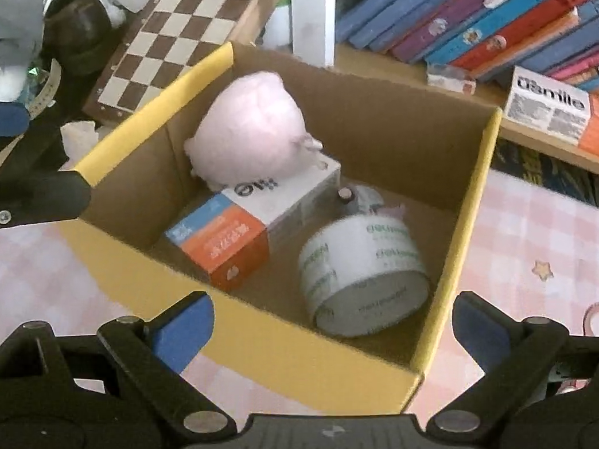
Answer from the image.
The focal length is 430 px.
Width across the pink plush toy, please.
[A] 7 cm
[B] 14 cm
[A] 7 cm
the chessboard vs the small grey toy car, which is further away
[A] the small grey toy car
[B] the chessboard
[B] the chessboard
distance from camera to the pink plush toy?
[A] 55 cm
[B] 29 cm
[B] 29 cm
